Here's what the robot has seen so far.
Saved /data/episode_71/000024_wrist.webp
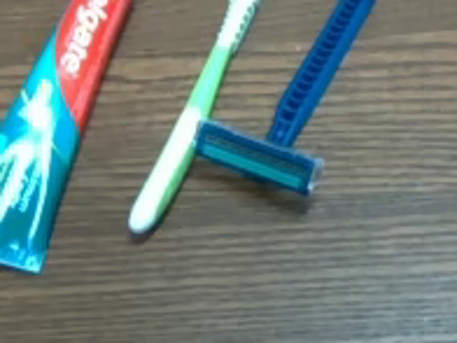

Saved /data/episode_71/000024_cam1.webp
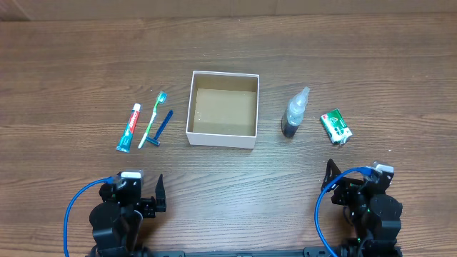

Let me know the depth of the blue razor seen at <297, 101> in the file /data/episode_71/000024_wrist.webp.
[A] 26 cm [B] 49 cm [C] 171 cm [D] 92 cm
[A] 26 cm
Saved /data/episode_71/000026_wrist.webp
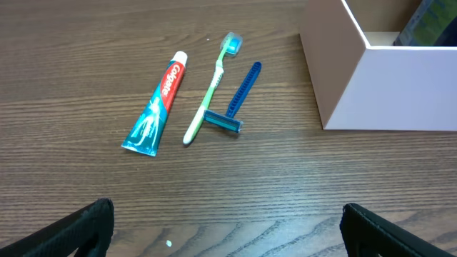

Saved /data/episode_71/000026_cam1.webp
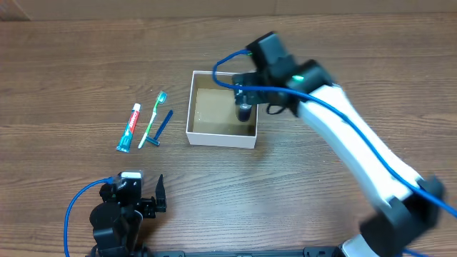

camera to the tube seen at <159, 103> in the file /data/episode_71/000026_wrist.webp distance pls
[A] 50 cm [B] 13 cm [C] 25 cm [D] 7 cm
[C] 25 cm
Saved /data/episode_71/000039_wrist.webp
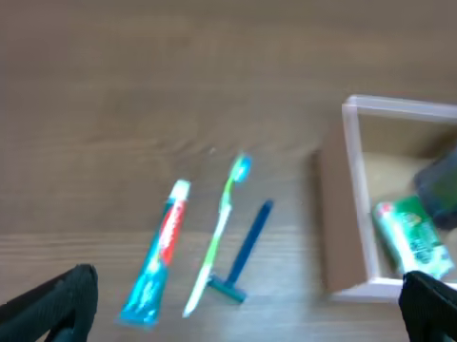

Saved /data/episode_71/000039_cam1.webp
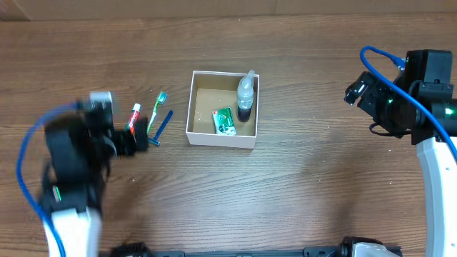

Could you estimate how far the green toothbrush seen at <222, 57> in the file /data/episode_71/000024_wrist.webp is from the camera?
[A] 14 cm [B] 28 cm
[B] 28 cm
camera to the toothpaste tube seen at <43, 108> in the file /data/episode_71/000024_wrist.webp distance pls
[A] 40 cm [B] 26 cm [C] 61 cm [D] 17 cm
[B] 26 cm
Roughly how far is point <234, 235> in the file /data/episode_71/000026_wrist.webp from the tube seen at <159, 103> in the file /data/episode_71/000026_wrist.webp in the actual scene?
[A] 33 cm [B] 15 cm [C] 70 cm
[B] 15 cm
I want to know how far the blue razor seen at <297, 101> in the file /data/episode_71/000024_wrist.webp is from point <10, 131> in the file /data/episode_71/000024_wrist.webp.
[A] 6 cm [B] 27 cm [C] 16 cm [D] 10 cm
[D] 10 cm
